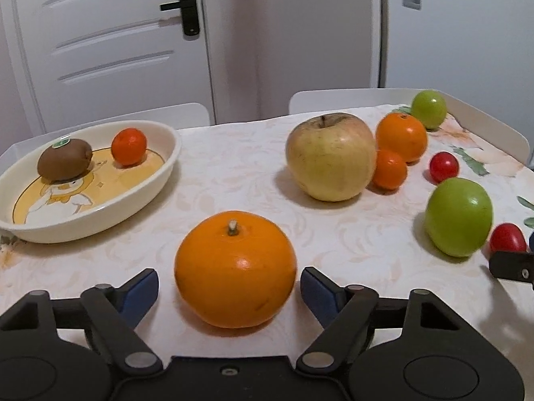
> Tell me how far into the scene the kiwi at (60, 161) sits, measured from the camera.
Estimated at 0.260 m.
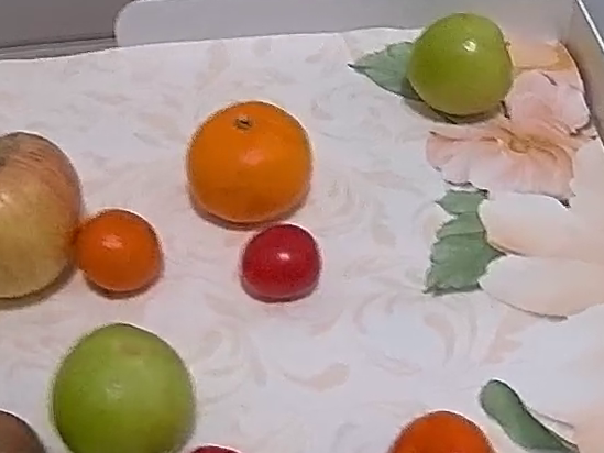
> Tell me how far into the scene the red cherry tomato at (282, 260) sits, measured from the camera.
Estimated at 0.331 m.
